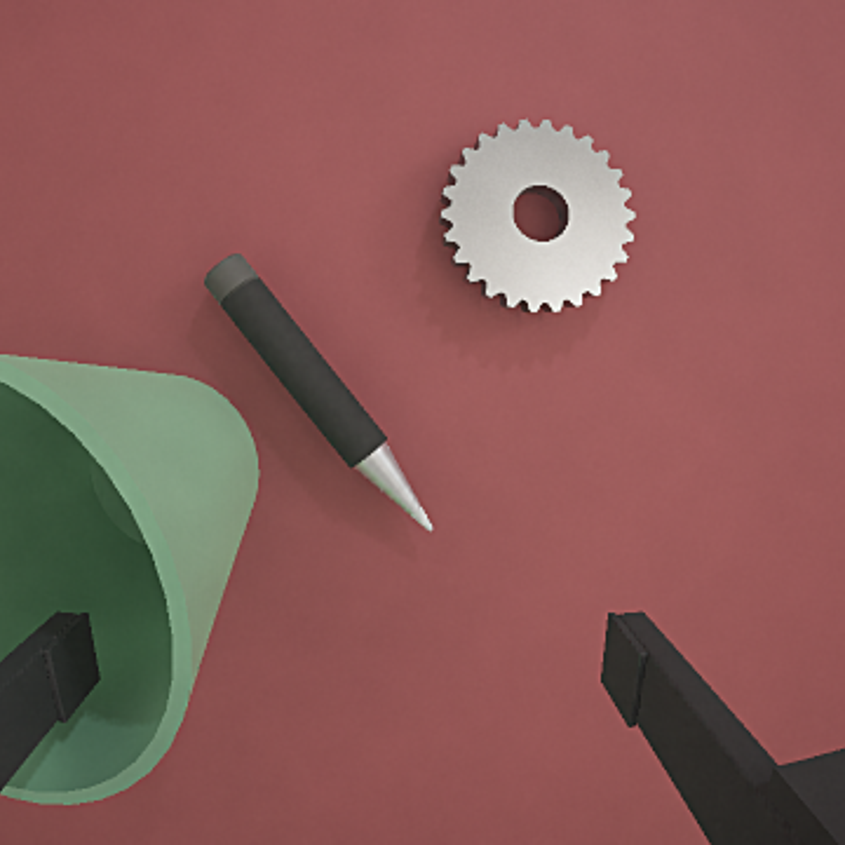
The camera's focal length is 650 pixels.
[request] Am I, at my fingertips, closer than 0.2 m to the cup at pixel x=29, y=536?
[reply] Yes
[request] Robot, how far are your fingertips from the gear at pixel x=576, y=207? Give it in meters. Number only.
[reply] 0.134
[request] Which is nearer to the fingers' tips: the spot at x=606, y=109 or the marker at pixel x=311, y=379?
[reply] marker at pixel x=311, y=379
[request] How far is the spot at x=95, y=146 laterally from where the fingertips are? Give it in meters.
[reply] left by 0.086
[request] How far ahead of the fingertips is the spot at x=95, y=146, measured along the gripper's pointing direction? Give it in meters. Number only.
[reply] 0.078
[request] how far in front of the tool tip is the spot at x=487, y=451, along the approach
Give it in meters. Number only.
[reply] 0.077
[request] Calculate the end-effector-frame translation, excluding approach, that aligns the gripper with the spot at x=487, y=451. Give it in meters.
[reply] right by 0.039, up by 0.028
